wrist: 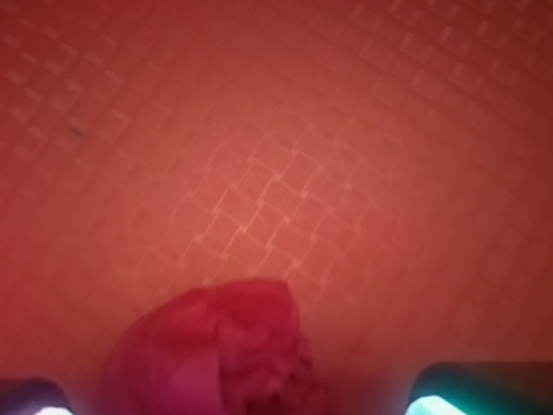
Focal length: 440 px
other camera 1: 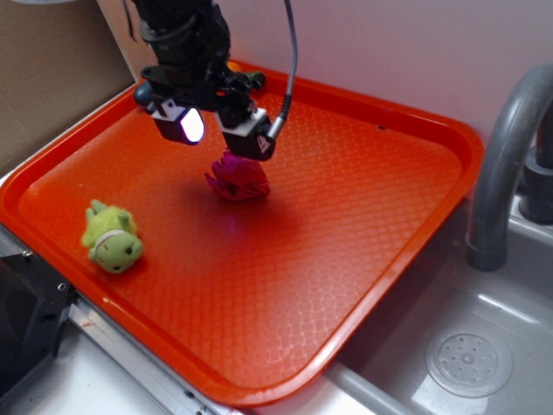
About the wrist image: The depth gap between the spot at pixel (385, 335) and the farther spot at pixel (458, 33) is 2.1 cm.
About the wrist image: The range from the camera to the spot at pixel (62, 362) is 11.2 cm.
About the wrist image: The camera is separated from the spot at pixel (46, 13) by 13.1 cm.
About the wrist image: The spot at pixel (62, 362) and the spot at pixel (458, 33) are 15.7 cm apart.
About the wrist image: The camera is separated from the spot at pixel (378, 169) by 13.4 cm.
